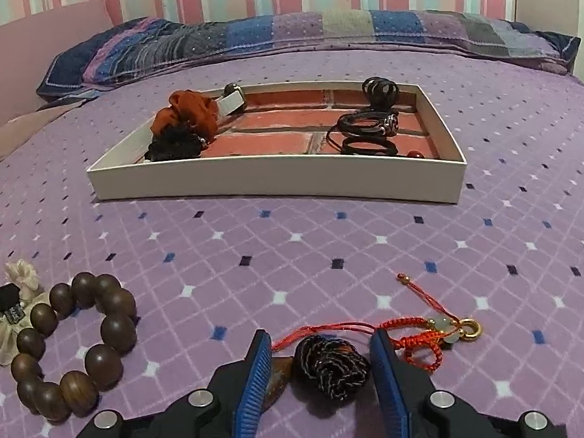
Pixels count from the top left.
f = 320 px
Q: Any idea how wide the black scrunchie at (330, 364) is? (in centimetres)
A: 3.0 cm.
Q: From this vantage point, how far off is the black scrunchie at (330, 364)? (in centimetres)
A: 11.7 cm.
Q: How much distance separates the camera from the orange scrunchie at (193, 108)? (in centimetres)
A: 29.7 cm.
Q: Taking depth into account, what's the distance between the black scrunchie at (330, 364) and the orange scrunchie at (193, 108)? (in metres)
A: 0.300 m.
